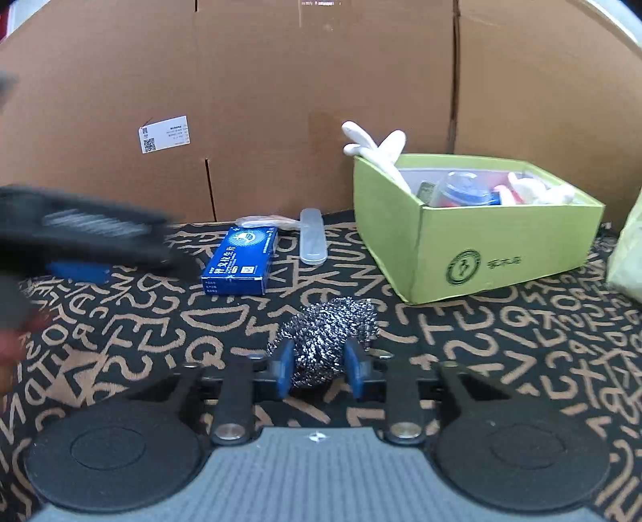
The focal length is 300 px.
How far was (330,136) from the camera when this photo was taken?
35.0 cm

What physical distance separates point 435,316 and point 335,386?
10.2cm

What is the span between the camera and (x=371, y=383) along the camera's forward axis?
0.288ft

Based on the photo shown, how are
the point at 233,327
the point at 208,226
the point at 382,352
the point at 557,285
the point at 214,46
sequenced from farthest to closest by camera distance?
the point at 208,226, the point at 214,46, the point at 557,285, the point at 233,327, the point at 382,352

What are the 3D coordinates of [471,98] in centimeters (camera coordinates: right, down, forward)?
(21.1, -23.5, 31.6)

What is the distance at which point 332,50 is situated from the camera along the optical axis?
11.35 inches

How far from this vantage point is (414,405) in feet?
0.215

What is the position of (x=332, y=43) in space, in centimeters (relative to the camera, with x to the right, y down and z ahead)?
(1.9, -27.5, 28.3)

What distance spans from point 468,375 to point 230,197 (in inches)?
14.72

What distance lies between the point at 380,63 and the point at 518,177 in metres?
0.237

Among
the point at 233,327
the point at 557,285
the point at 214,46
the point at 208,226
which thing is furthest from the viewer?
the point at 208,226

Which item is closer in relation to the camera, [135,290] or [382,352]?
[382,352]

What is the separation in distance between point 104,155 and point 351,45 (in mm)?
373

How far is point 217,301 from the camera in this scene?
9.55 inches

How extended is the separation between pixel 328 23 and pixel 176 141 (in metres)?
0.246

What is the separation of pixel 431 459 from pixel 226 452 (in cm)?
4.0

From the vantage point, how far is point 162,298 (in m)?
0.245

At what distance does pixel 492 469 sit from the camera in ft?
0.127

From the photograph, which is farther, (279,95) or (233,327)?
(279,95)

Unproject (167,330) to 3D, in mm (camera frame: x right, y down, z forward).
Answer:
(-117, 46, 211)

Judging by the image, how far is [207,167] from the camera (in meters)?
0.364

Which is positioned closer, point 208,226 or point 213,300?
point 213,300

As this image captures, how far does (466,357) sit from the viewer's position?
0.592ft
